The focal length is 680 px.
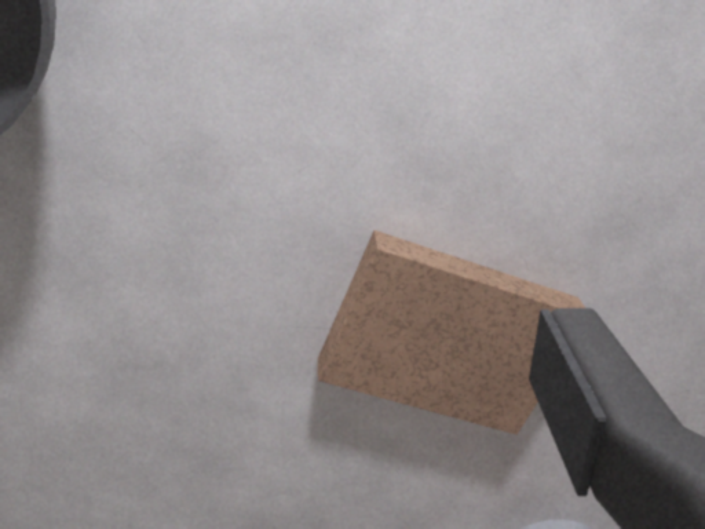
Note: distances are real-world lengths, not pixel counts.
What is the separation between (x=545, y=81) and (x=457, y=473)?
0.28 meters

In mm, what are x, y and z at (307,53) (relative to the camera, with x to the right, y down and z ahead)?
(-22, -106, 339)

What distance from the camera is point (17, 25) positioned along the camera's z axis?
316 mm

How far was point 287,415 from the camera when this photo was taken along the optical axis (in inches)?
17.53

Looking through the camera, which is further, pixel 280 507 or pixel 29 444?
pixel 280 507

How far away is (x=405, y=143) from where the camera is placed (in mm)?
364

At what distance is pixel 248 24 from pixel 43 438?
0.977 ft

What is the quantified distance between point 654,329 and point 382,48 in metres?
0.25

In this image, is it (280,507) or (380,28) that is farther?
(280,507)

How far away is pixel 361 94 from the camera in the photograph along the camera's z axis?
0.35 meters

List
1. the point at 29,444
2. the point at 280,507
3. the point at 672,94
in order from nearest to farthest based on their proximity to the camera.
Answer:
1. the point at 672,94
2. the point at 29,444
3. the point at 280,507

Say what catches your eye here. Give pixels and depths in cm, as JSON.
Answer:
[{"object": "box", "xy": [438, 334], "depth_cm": 39.3}]

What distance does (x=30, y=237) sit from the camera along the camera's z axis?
376 millimetres

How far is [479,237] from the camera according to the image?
0.39 metres

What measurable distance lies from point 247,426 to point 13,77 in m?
0.25

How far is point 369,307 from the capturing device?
0.38 meters

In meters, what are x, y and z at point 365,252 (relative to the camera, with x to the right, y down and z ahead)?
(0.007, -0.007, 0.387)

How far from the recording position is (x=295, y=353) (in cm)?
42.3
